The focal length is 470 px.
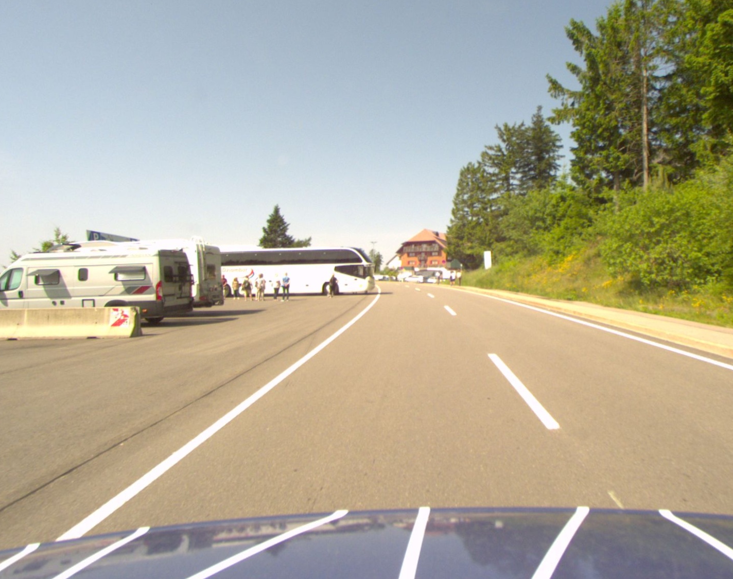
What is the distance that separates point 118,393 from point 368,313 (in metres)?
12.1

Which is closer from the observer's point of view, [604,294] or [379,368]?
[379,368]

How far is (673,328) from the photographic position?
11.0 m

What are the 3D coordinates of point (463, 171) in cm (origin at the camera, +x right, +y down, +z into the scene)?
(1605, -1900, 7336)

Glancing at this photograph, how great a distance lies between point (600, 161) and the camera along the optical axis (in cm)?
2942

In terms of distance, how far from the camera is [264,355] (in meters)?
10.2

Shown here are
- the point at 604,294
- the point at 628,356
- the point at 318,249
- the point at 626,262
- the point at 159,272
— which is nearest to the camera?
the point at 628,356

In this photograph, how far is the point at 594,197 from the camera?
1160 inches

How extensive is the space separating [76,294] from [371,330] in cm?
929

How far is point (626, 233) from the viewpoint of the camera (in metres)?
16.5

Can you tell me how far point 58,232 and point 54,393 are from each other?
26812 millimetres

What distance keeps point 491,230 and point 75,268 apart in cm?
5639

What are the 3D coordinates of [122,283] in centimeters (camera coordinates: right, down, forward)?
(-732, -21, 1550)

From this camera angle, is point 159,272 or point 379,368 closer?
point 379,368

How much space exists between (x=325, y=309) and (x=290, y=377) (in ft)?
45.8

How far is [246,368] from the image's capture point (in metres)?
8.90

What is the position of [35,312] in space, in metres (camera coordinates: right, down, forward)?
(-10.01, 0.68, 15.95)

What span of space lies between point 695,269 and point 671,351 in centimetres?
827

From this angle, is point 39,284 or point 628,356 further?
point 39,284

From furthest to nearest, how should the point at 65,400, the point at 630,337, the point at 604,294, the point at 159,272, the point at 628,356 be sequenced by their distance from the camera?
the point at 604,294 > the point at 159,272 > the point at 630,337 > the point at 628,356 > the point at 65,400

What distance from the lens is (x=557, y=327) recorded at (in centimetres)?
1250

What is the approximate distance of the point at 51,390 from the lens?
7957 millimetres

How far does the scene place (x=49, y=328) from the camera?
44.4ft
